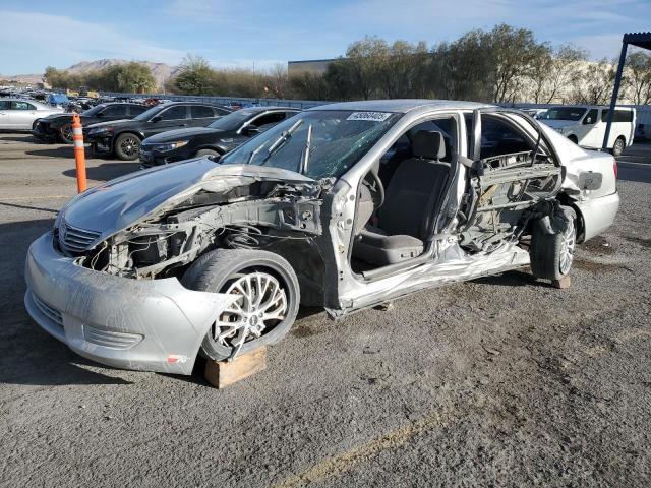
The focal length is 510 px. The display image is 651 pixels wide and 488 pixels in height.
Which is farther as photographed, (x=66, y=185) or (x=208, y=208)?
(x=66, y=185)

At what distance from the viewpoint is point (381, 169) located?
189 inches

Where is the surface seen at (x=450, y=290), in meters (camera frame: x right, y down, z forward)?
(1.18, 0.44, 4.84)

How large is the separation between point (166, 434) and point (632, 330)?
11.6ft

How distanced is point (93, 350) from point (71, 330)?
0.19 metres

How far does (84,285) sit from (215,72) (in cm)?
7300

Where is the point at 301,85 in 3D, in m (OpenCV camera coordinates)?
(-2.66, -17.62, 56.91)

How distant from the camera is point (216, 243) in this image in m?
3.31

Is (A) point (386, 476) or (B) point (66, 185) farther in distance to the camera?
(B) point (66, 185)

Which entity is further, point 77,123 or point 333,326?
point 77,123

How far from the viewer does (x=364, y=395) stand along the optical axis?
9.92 ft

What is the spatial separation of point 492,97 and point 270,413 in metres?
45.2

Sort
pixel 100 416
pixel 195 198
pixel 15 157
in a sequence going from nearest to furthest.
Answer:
pixel 100 416
pixel 195 198
pixel 15 157

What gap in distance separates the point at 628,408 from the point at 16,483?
320 centimetres

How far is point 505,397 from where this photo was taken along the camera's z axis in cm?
306

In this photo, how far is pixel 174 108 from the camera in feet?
44.6

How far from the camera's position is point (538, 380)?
10.7 feet

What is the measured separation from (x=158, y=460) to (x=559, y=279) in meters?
3.97

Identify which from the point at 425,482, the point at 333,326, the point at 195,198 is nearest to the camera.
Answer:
the point at 425,482

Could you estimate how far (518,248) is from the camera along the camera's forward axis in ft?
16.2

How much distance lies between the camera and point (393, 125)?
3846 mm

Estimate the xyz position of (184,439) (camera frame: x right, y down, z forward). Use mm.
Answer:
(-716, 995, 2596)

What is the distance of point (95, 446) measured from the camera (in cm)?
253
